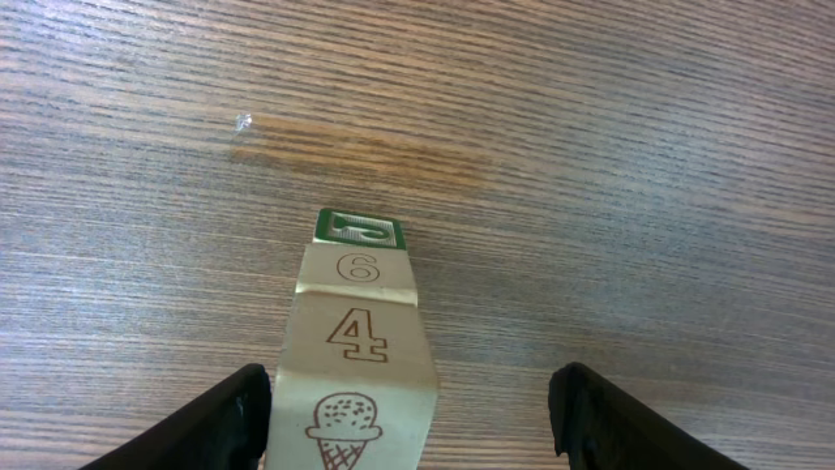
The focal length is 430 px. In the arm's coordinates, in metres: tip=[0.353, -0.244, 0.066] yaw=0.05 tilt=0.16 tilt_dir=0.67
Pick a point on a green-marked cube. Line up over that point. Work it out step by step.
Green-marked cube: at (346, 227)
Spot straight below the gripper: (415, 386)
Gap right in the image ≈ -0.016 m
Gap up in the image ≈ 0.016 m
Image right, in the arm's axes = (cos(yaw), sin(yaw)) = (cos(0.05), sin(0.05)) = (0.999, 0.050)
Image up, in the arm's axes = (-sin(yaw), cos(yaw)) = (-0.050, 0.999)
Move = gap right · image right + gap up · image up = -0.016 · (0.999, 0.050) + 0.016 · (-0.050, 0.999) = (-0.017, 0.015) m
New position = tip + move = (0.353, -0.244) + (-0.017, 0.015) = (0.336, -0.229) m
Length of the move = √((-0.017)² + 0.015²) = 0.023 m
Lined up to begin with (within 0.02 m)? 0.023 ≥ 0.02, so no
